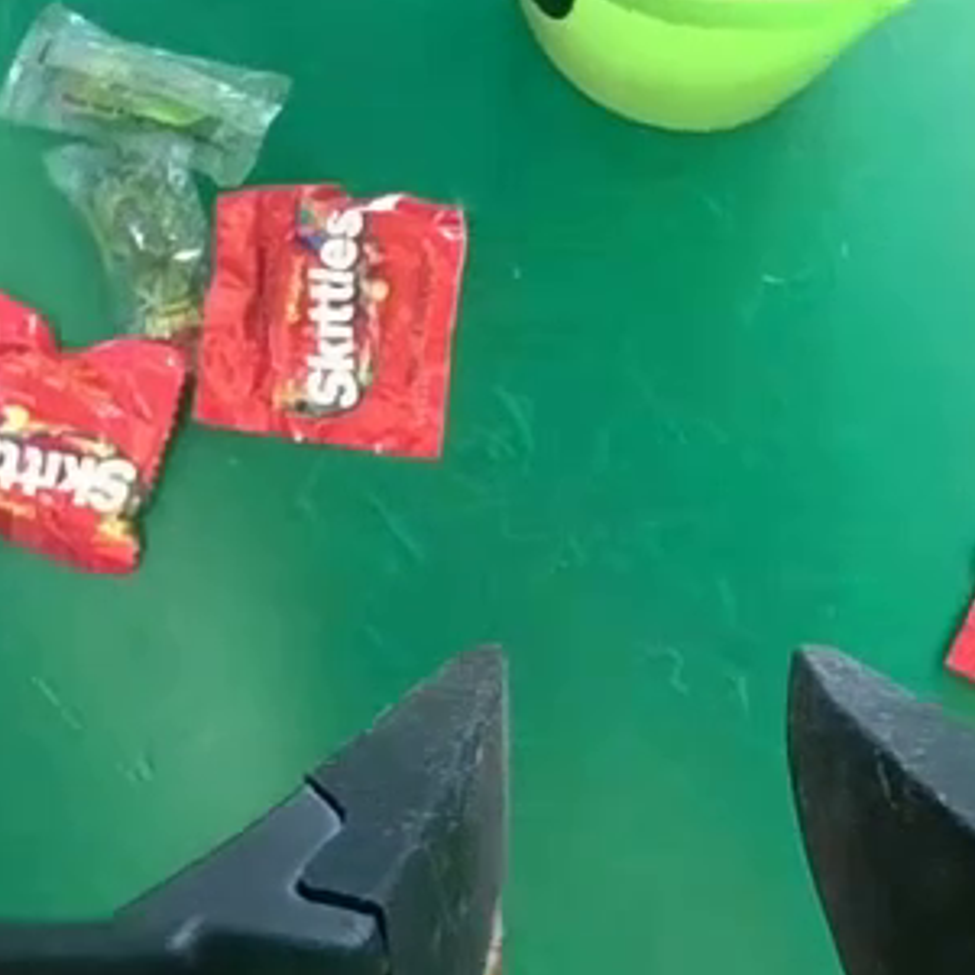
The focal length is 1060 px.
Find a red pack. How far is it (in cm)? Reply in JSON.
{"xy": [338, 270], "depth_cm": 31.3}
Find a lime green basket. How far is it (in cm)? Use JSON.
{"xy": [691, 37], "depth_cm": 27.3}
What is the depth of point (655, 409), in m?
0.34
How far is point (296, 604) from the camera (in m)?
0.31
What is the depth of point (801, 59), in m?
0.29
